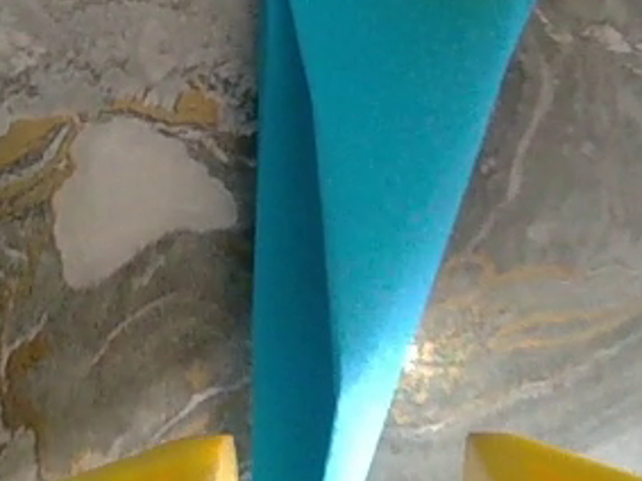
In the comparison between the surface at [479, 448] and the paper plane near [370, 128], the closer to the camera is the surface at [479, 448].
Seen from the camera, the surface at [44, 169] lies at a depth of 9.6 cm.
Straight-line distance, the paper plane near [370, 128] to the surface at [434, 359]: 3.7 cm.
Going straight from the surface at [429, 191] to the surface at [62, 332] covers 5.0 cm.
